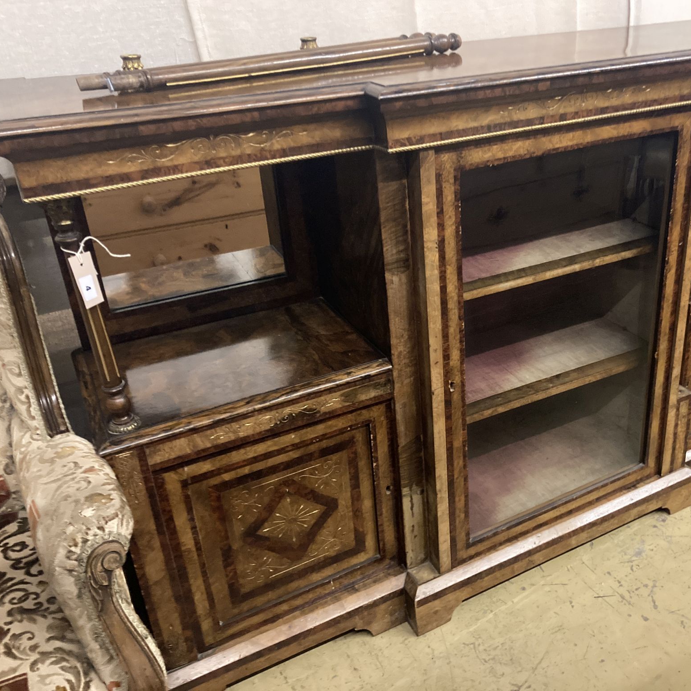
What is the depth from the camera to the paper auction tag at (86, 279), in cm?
88.4
